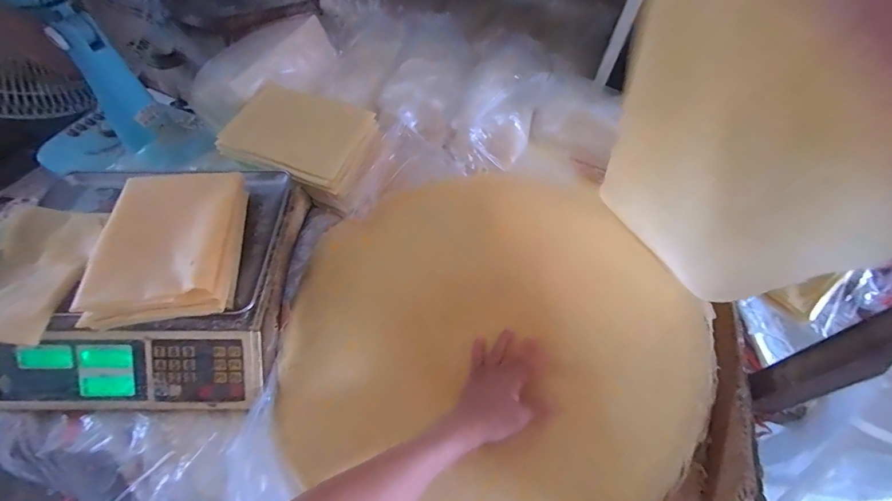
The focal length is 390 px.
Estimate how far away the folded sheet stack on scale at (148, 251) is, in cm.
47.9
